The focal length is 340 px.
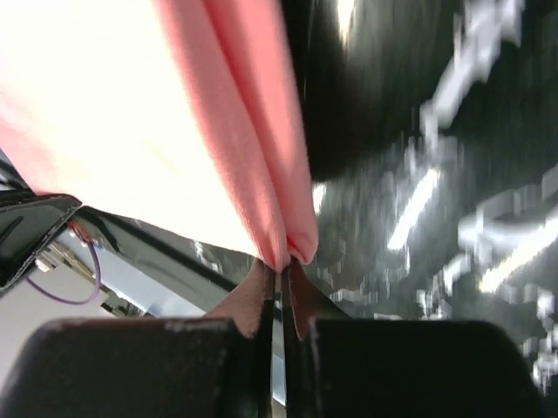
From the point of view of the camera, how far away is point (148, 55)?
12.0cm

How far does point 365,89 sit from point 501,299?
10.4 cm

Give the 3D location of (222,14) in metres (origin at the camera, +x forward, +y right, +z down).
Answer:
(0.096, -0.017, -0.056)

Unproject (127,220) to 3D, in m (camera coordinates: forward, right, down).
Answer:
(0.351, -0.160, 0.008)

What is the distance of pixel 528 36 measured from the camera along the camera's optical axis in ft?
0.243

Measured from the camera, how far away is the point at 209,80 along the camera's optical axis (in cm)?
10.5

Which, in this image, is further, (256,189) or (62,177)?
(62,177)

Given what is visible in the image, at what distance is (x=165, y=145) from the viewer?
0.156 m

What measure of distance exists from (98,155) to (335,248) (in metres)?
0.145

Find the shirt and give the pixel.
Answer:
(174, 131)

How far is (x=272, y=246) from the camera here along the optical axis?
127 mm

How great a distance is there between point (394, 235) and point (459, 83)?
0.072 m

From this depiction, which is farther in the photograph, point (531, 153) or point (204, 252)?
point (204, 252)

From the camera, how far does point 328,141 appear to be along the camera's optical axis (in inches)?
5.00

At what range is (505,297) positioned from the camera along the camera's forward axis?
0.451 ft

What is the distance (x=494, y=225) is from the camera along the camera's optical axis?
0.376 ft

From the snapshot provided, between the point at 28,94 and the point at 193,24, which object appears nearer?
the point at 193,24

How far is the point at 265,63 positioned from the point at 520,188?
8.4 cm
